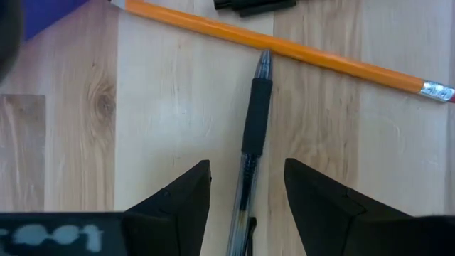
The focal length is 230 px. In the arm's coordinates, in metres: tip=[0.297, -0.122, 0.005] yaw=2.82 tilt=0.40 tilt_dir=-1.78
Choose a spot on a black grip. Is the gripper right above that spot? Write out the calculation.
Black grip: at (253, 135)
Going straight down, the gripper lands at: (249, 166)
Offset right in the picture ≈ 0.002 m
Offset up in the picture ≈ 0.016 m
Picture right, in the arm's axes = (cos(yaw), sin(yaw)) = (cos(2.82), sin(2.82)) = (-0.949, 0.316)
Picture up, in the arm's axes = (-sin(yaw), cos(yaw)) = (-0.316, -0.949)
Move = offset right × picture right + offset up × picture up = 0.002 × (-0.949, 0.316) + 0.016 × (-0.316, -0.949) = (-0.007, -0.015) m
New position = tip + move = (0.297, -0.122) + (-0.007, -0.015) = (0.290, -0.137) m
Distance to move = √((-0.007)² + (-0.015)²) = 0.017 m
Lined up (within 0.02 m)? 0.017 < 0.02, so yes
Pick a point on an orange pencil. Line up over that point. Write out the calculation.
Orange pencil: at (298, 52)
Going straight down, the gripper lands at: (249, 166)
Offset right in the picture ≈ 0.026 m
Offset up in the picture ≈ 0.060 m
Picture right, in the arm's axes = (cos(yaw), sin(yaw)) = (cos(2.82), sin(2.82)) = (-0.949, 0.316)
Picture up, in the arm's axes = (-sin(yaw), cos(yaw)) = (-0.316, -0.949)
Move = offset right × picture right + offset up × picture up = 0.026 × (-0.949, 0.316) + 0.060 × (-0.316, -0.949) = (-0.044, -0.049) m
New position = tip + move = (0.297, -0.122) + (-0.044, -0.049) = (0.253, -0.171) m
Distance to move = √((-0.044)² + (-0.049)²) = 0.066 m
Lined up already (within 0.02 m)? 0.066 ≥ 0.02, so no
